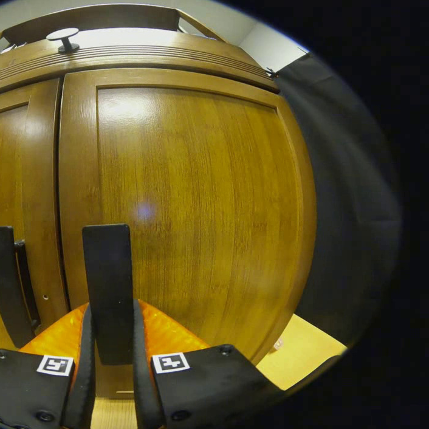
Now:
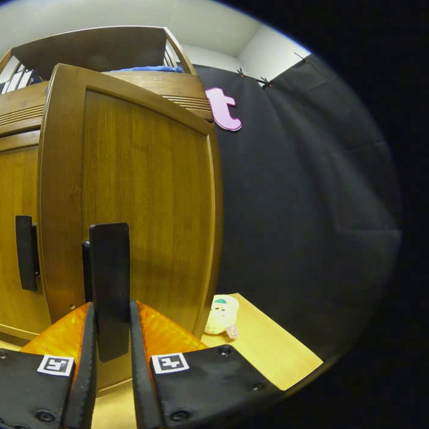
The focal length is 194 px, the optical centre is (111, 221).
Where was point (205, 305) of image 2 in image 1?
[273, 332]
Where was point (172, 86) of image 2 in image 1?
[216, 50]
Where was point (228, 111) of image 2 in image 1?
hidden
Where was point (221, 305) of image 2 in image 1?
hidden
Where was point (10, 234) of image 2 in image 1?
out of view
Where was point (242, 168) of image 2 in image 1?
hidden
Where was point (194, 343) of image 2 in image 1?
on the gripper
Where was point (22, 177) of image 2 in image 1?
out of view
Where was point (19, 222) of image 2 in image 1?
out of view
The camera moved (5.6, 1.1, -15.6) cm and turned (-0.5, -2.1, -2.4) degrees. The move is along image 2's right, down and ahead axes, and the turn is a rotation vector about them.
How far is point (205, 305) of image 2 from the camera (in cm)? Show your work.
In image 1: (273, 332)
Lens distortion: too large to triangulate
Estimated depth ≈ 31.1 cm
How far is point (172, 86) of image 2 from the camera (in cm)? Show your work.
In image 1: (216, 50)
Lens distortion: too large to triangulate
Estimated depth ≈ 28.7 cm
